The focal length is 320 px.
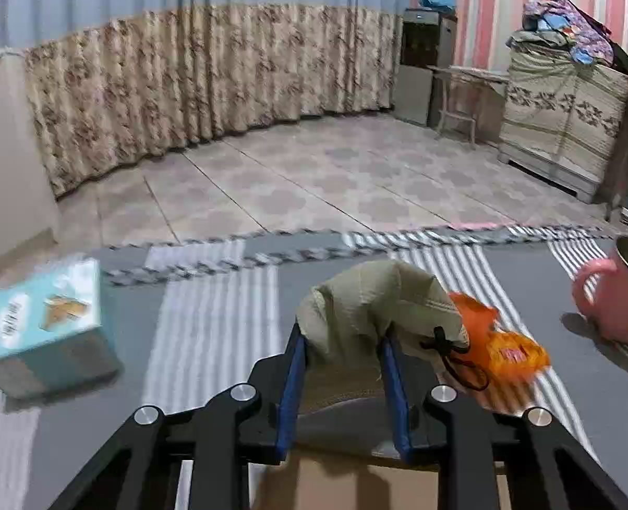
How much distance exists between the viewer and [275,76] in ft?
6.738

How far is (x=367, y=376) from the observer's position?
11.3 centimetres

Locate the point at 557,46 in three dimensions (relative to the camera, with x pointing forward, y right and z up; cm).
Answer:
(115.1, 136.3, 121.9)

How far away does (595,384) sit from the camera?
146 millimetres

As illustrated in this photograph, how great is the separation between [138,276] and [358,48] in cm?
263.8

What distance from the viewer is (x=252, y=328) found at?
20.6cm

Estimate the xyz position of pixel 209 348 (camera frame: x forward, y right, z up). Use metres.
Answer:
(0.194, -0.068, -0.059)

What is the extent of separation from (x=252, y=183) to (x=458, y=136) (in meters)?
1.706

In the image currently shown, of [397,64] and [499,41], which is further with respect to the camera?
[397,64]

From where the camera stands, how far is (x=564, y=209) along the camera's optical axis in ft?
4.429

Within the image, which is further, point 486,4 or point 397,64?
point 397,64

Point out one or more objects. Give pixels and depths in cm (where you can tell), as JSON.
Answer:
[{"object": "light-blue carton", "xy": [45, 318]}, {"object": "pink mug", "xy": [627, 298]}, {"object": "khaki drawstring pouch", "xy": [373, 310], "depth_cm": 9.9}, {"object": "orange wrapper", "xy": [498, 347], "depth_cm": 14.0}]

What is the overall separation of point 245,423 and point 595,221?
6.455 feet

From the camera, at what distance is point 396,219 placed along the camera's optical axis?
1232 mm

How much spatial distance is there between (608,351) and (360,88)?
2.728 metres

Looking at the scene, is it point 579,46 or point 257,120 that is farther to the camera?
point 257,120

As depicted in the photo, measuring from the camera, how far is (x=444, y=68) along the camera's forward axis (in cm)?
200.2

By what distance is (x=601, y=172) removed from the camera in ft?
4.239
